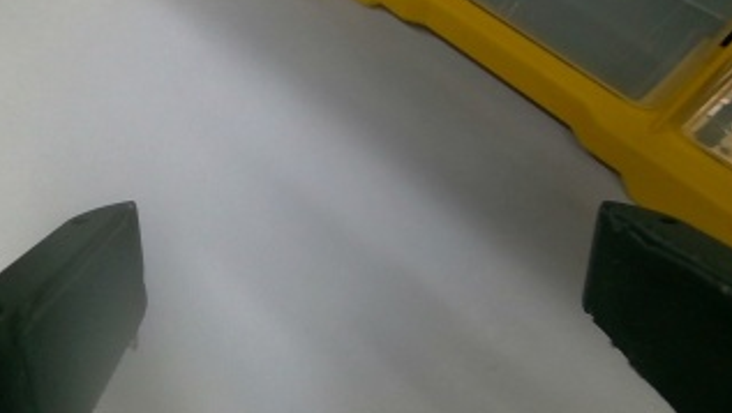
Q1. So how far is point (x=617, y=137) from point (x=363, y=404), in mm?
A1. 127 mm.

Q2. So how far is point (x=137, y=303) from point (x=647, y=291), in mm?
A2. 87 mm.

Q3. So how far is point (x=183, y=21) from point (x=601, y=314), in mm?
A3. 211 mm.

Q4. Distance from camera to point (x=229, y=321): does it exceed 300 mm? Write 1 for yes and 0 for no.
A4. 0

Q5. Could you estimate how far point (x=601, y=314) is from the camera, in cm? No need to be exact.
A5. 10 cm.

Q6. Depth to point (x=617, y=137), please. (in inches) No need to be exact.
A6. 7 in.

